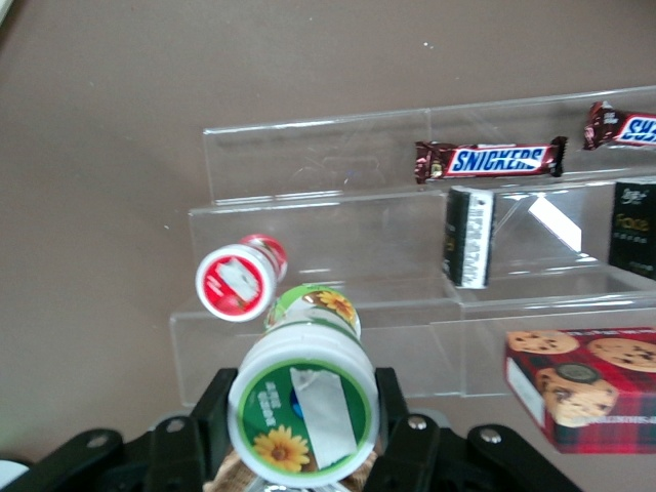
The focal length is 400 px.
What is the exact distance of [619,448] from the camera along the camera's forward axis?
22.3 cm

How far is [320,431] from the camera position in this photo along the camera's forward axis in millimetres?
137

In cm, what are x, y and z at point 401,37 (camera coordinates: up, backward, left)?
(21.7, -40.7, -7.1)

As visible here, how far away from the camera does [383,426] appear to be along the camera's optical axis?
0.120 m

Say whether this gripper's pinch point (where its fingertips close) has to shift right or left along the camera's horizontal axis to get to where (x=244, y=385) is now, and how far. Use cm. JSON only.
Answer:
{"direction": "left", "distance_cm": 2.0}

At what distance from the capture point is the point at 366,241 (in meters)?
0.375

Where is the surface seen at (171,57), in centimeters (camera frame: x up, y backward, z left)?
(20.4, -42.4, 17.4)

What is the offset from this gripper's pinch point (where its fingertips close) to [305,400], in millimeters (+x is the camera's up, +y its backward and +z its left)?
(1, 20, -1)

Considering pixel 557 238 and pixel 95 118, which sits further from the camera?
pixel 95 118

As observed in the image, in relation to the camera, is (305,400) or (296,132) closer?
(305,400)

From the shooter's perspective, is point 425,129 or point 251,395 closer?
point 251,395

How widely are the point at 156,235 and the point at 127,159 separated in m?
0.091

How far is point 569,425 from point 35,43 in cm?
60.0

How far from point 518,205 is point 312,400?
0.345 m

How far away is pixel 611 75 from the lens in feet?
1.314

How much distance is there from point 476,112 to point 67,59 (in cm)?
44.8

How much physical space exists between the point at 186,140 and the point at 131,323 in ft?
0.756

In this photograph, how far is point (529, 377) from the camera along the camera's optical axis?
0.253 m

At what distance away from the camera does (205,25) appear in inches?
16.38

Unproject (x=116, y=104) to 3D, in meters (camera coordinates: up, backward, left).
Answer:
(0.159, -0.435, 0.241)

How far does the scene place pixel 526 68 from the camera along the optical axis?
15.92 inches

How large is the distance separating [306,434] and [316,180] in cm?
33.0

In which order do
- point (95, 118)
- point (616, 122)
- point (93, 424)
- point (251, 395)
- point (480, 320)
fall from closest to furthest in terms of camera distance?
1. point (251, 395)
2. point (480, 320)
3. point (616, 122)
4. point (95, 118)
5. point (93, 424)

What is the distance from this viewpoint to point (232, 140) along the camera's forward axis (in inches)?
17.10

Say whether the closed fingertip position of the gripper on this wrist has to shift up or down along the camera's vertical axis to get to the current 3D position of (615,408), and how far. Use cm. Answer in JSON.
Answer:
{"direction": "down", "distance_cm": 3.7}

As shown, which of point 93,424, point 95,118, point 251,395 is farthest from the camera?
point 93,424

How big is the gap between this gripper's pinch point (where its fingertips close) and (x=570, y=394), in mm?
159
